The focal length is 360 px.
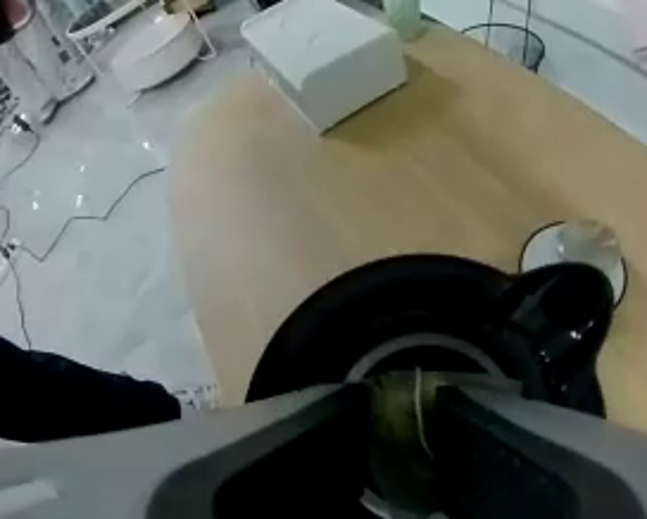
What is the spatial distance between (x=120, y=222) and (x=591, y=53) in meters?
1.496

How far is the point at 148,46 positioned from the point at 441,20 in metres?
1.326

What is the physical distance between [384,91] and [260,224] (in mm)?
231

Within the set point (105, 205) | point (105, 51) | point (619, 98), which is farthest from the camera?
point (105, 51)

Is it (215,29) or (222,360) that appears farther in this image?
(215,29)

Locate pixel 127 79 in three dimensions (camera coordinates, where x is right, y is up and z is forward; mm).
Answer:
(-962, 805, 1528)

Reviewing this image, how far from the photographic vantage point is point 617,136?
0.295 metres

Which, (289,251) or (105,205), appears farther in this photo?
(105,205)

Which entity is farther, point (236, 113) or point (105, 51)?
point (105, 51)

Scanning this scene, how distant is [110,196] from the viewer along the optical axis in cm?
129.9

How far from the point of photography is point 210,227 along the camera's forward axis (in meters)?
0.425

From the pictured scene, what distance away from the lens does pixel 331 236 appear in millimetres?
361

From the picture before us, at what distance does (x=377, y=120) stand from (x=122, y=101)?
175.6cm

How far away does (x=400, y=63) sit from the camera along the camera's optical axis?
406 millimetres

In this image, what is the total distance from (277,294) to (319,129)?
211mm

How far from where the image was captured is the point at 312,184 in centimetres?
40.2

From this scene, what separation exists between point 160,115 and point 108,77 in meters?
0.856

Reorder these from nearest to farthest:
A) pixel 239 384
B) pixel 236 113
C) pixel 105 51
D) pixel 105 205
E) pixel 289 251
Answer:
pixel 239 384 < pixel 289 251 < pixel 236 113 < pixel 105 205 < pixel 105 51

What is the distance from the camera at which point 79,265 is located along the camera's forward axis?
118.9 centimetres

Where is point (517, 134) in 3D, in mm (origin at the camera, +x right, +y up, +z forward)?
(213, 138, 340)

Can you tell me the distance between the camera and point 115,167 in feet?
4.531

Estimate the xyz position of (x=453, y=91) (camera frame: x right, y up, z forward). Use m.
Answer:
(0.159, 0.214, 0.400)

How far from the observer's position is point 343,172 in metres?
0.394
